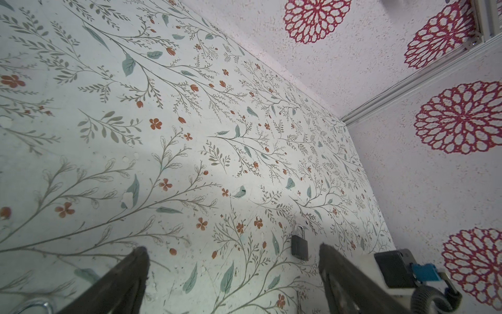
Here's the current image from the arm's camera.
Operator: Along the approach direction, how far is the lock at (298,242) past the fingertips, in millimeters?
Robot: 132 mm in the pointing direction.
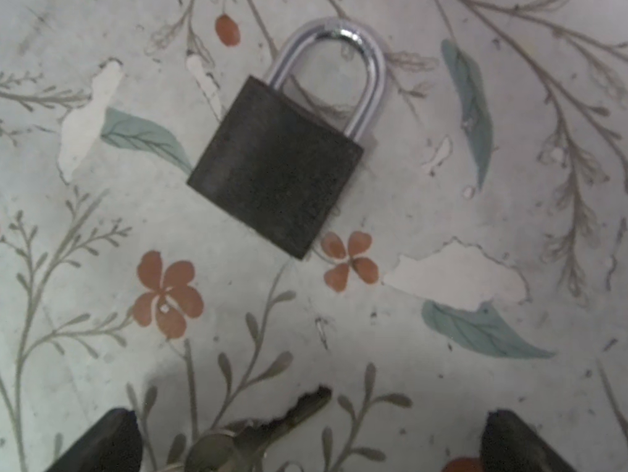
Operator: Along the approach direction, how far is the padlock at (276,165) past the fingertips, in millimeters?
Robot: 24 mm in the pointing direction.
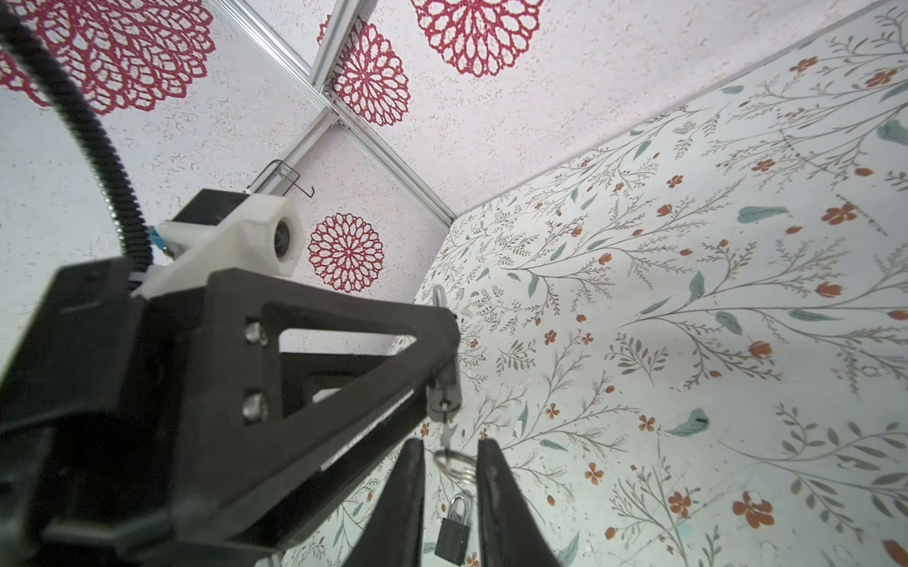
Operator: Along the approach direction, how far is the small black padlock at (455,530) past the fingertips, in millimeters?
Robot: 103 mm in the pointing direction.
